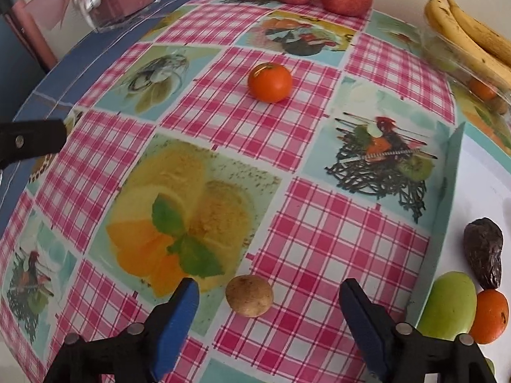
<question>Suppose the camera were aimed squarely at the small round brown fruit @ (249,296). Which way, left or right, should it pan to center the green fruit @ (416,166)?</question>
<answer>Right.</answer>
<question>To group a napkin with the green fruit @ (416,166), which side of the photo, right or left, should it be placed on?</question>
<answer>Right.</answer>
